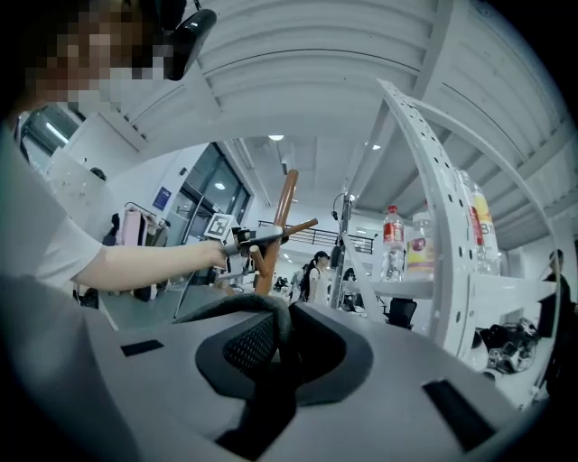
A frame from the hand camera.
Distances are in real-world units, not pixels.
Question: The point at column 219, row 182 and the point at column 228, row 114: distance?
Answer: About 3.70 m apart.

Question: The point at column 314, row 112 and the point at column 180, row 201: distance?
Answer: About 3.68 m apart.

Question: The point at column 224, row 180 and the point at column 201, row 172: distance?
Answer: About 1.08 m apart.

